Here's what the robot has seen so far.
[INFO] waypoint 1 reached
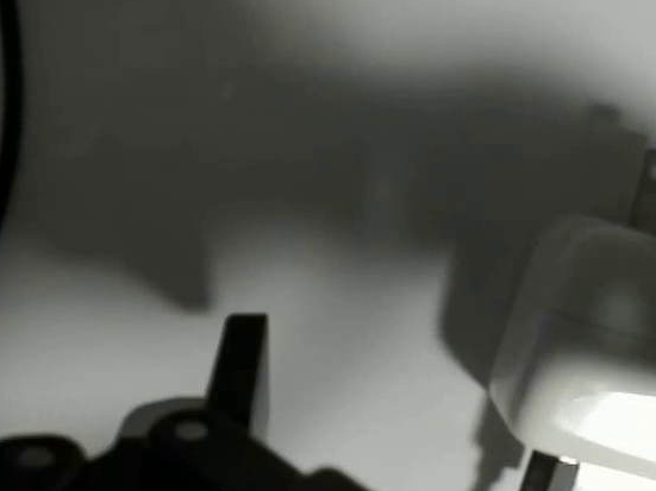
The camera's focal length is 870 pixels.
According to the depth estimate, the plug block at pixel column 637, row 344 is 15.8 cm from the camera.
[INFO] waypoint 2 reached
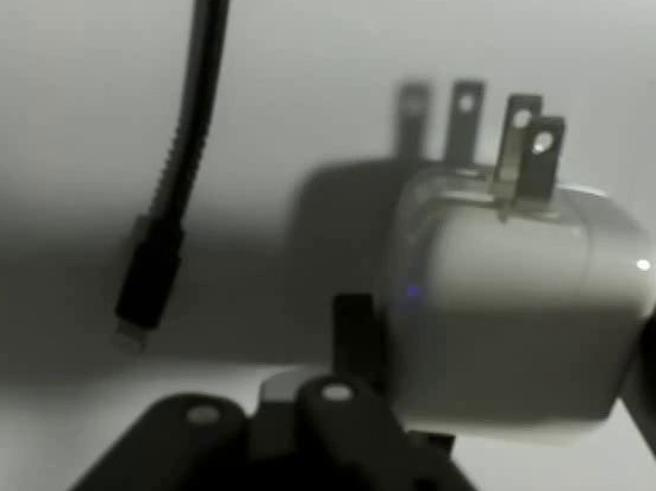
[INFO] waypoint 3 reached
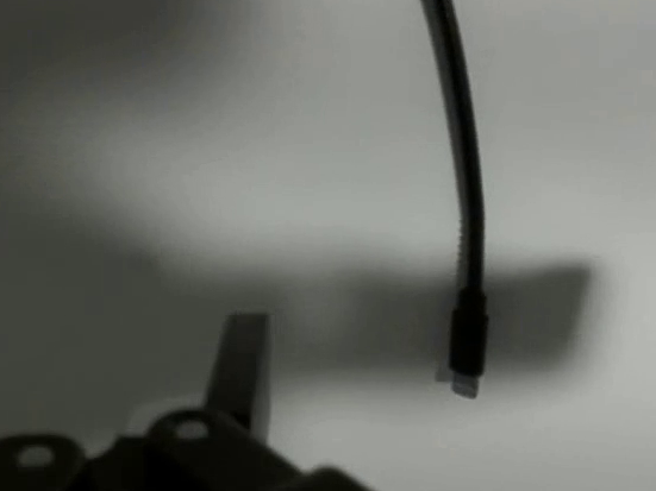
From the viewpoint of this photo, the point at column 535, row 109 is 18.4 cm away.
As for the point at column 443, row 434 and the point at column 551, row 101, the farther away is the point at column 443, row 434.
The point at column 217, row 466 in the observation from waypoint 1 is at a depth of 10.7 cm.
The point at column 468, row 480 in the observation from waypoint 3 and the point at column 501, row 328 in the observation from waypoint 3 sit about 4.7 cm from each other.
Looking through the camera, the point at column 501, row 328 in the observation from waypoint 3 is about 20.7 cm away.
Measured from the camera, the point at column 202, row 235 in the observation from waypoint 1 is 18.4 cm away.
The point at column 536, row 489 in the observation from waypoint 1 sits 17.5 cm from the camera.
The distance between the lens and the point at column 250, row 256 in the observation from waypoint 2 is 16.9 cm.
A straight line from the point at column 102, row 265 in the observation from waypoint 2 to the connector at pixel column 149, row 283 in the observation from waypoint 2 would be 1.1 cm long.
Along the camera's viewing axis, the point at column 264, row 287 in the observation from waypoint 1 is 18.6 cm out.
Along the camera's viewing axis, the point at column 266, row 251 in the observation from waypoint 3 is 20.4 cm out.
